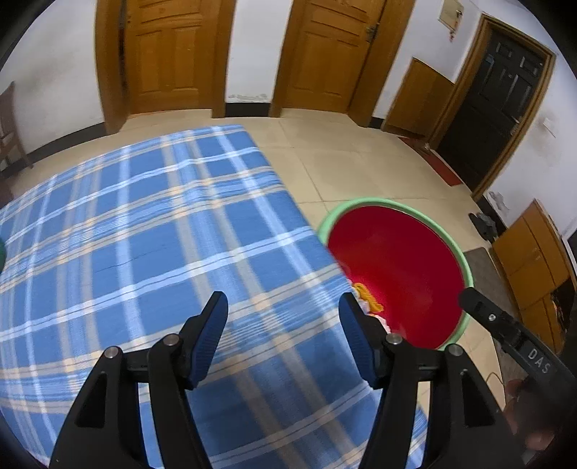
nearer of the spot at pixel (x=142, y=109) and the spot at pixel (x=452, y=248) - The spot at pixel (x=452, y=248).
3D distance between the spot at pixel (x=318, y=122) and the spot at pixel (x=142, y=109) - 1.55 metres.
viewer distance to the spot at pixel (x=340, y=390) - 0.14 metres.
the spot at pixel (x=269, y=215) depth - 0.23 metres.
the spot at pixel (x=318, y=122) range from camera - 1.70 metres.
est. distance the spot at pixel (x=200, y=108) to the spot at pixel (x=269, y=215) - 1.82 metres.
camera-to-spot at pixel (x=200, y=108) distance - 1.52 metres.
